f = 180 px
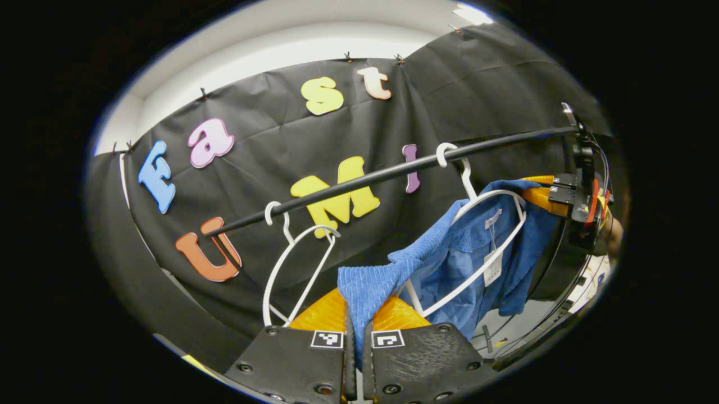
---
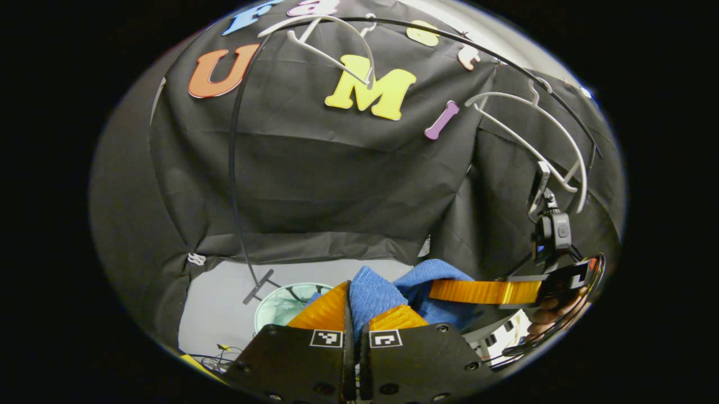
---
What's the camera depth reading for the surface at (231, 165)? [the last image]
Close to 14 inches.
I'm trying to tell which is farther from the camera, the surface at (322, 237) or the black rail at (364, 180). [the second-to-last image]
The surface at (322, 237), it's more distant.
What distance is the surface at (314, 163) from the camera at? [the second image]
That's 27 inches.
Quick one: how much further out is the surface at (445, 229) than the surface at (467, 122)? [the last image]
The surface at (445, 229) is 13 inches farther back.
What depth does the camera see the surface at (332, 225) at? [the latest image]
Roughly 39 inches.
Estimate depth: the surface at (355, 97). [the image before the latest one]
27 inches or so.
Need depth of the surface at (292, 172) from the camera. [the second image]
About 27 inches from the camera.
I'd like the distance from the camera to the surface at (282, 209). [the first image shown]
I'd estimate 11 inches.
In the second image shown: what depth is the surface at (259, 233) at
Somewhere near 34 inches.
